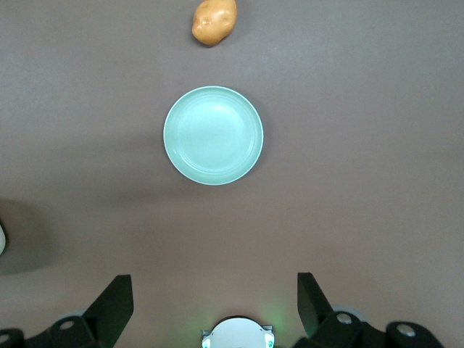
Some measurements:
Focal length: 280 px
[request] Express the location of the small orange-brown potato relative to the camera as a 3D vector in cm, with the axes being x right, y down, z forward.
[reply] (-3.4, -26.4, 46.8)
